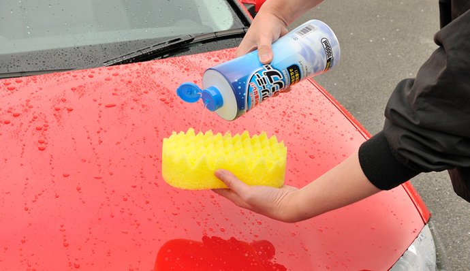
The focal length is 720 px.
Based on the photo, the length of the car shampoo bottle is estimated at 26.8 cm.
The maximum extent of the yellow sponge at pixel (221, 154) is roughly 19.8 cm.
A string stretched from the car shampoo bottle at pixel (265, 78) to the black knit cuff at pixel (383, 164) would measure 24.5 cm.
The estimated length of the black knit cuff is 8.0 cm.
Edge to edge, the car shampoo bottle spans 7.5 cm.
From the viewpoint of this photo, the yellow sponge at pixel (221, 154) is 114.4 cm away.
